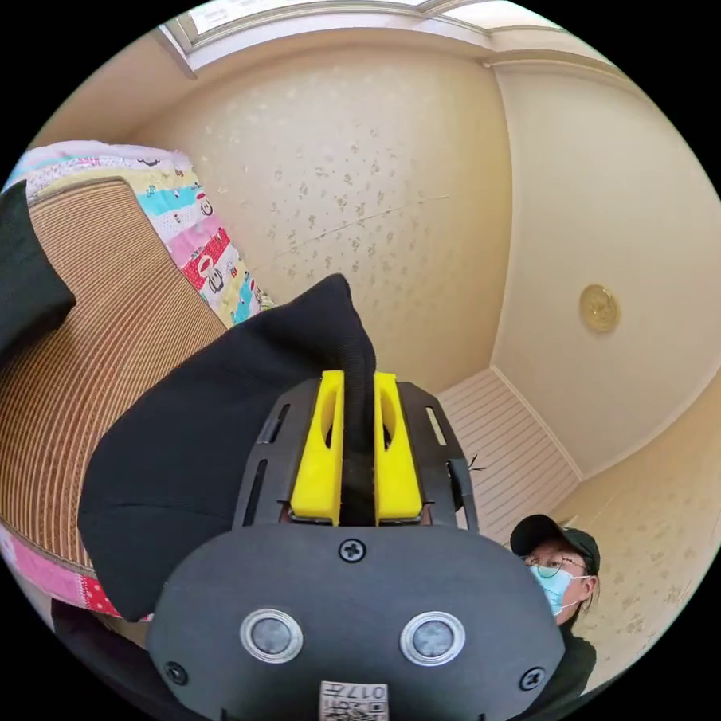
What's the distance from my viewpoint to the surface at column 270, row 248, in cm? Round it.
163 cm.
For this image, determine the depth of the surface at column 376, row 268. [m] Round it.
2.03 m.
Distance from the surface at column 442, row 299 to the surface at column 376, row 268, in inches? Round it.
37 in.
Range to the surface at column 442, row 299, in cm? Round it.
250 cm.
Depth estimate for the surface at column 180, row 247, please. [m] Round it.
0.81 m.
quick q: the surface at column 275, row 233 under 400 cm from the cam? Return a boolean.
True
